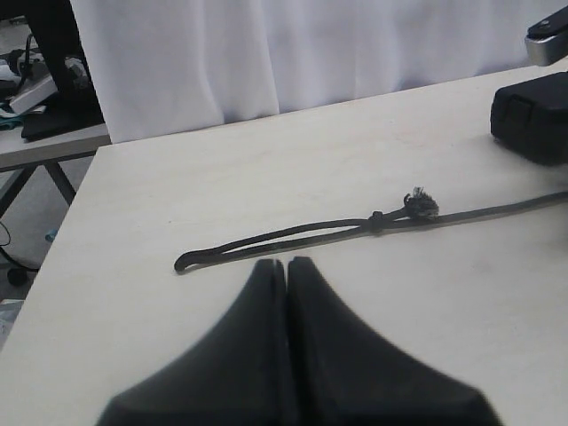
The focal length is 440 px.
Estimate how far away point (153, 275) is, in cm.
41.8
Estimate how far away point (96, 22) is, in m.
0.582
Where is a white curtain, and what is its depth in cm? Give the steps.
Position in the image: (267, 53)
Edges: (90, 71), (497, 71)
Span in pixels = 497 - 90 = 407 px
Actual span ~ 62.3 cm
Depth = focal length * actual span / span in pixels = 440 * 62.3 / 407 = 67.4 cm
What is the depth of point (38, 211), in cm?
193.9
